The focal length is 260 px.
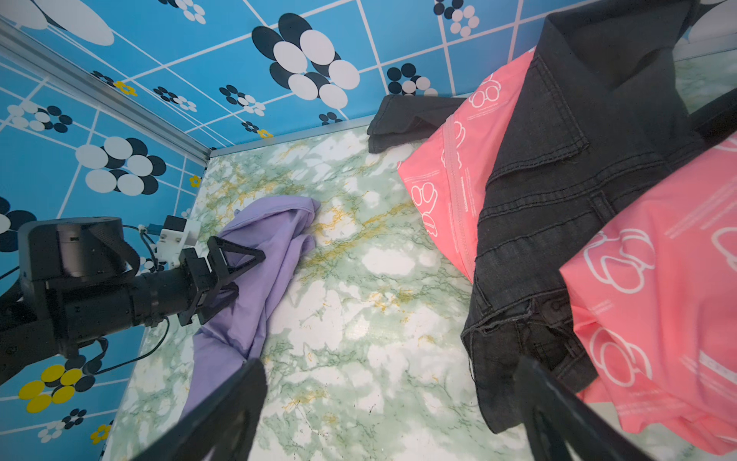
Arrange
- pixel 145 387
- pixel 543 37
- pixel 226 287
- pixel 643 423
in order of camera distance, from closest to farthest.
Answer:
pixel 643 423
pixel 543 37
pixel 226 287
pixel 145 387

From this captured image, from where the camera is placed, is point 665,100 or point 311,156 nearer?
point 665,100

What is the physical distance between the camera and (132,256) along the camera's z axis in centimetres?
30.3

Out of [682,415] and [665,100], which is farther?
[665,100]

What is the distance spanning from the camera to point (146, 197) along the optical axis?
2.066 feet

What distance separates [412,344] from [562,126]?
0.923 feet

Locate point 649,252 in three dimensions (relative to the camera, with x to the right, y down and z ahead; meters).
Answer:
(0.154, 0.016, 0.151)

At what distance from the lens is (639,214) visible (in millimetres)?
161

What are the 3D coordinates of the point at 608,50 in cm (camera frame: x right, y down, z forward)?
(21.4, -15.8, 24.9)

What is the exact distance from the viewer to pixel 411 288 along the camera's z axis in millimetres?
356

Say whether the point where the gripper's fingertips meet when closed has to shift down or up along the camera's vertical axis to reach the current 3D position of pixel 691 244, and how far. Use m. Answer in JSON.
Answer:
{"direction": "up", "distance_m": 0.039}

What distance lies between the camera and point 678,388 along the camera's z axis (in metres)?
0.15

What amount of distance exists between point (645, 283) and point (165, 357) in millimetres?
728

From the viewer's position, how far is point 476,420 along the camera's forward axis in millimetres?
280

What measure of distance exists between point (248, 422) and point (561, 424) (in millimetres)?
93

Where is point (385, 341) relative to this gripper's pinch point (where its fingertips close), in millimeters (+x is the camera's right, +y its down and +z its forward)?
(-1, 98, 252)

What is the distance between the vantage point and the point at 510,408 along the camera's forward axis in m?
0.24

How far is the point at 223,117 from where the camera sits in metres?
0.60

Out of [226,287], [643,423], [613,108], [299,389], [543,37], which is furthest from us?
[226,287]

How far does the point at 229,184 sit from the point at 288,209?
28.3 centimetres

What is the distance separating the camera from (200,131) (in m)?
0.66

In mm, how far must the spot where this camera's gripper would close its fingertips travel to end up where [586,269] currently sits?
142

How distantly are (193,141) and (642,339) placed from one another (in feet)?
2.99

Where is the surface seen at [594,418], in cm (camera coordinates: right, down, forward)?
(5.3, 4.7, 6.6)

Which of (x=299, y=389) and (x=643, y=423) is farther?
(x=299, y=389)

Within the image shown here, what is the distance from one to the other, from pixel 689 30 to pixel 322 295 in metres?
0.59

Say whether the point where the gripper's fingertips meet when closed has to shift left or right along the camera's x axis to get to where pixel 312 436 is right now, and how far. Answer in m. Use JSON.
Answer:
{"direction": "left", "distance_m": 0.100}
